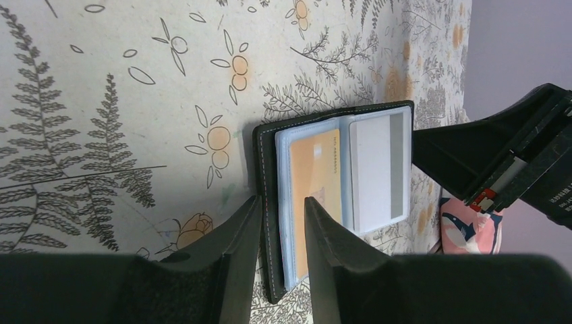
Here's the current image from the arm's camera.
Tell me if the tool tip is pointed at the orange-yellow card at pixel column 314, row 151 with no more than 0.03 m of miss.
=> Yep.
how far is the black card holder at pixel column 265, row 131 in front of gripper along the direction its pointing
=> 0.026 m.
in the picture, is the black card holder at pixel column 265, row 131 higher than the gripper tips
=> Yep.
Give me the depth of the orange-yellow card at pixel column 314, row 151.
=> 0.167 m.
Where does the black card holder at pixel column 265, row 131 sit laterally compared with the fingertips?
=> 0.009 m to the left.
